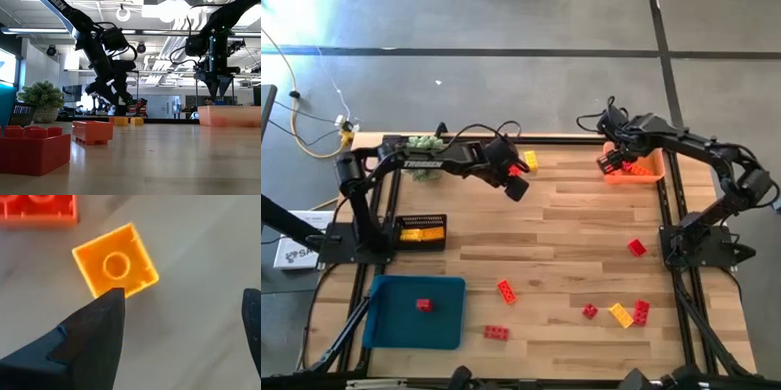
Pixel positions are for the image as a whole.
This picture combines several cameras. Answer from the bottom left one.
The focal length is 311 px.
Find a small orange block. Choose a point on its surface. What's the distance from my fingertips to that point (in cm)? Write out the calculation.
Where the fingertips would meet: pixel (189, 304), depth ≈ 11.0 cm
Small orange block: pixel (116, 263), depth ≈ 15.4 cm
Forward = object depth − fingertip depth = 15.4 − 11.0 = 4.4 cm
Right of the fingertips ≈ -3.2 cm
Down from the fingertips ≈ -1.3 cm
Distance = √(forward² + right² + down²) = √(4.4² + (-3.2)² + (-1.3)²) = 5.6 cm
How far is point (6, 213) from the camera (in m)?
0.144
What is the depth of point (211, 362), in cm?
18.2
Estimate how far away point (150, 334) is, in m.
0.175
